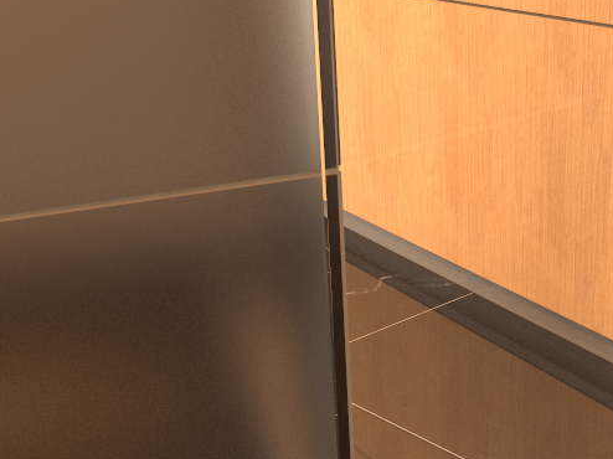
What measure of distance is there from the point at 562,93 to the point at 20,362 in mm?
888

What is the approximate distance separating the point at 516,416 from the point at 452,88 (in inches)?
15.8

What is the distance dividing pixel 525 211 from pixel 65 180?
662mm

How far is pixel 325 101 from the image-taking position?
1.60 m

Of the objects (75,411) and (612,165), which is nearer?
(612,165)

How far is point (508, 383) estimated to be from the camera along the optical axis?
4.35 feet

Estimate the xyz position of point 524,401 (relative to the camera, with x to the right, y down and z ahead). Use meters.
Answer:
(0.26, 0.21, 1.30)

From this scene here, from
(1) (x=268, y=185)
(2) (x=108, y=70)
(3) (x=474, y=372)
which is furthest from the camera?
(1) (x=268, y=185)

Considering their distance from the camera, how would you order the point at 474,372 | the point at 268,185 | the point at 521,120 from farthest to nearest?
the point at 268,185, the point at 474,372, the point at 521,120

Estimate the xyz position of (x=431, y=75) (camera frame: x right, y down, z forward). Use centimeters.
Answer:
(15, -19, 135)

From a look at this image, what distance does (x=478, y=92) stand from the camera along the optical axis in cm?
127

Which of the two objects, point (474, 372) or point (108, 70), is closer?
point (474, 372)

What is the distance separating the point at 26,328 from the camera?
5.22 feet

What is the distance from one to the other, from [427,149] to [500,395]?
319 millimetres

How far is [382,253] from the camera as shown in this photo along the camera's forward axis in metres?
1.54

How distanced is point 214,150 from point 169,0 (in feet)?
0.71

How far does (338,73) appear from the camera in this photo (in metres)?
1.55

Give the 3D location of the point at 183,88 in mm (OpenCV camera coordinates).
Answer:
(-172, -195, 1560)

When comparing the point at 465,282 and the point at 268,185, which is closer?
the point at 465,282

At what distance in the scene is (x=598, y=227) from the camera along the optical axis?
1.13m

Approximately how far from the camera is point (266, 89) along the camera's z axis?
160cm

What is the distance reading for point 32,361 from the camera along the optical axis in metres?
1.61

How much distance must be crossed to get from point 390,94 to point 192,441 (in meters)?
0.65
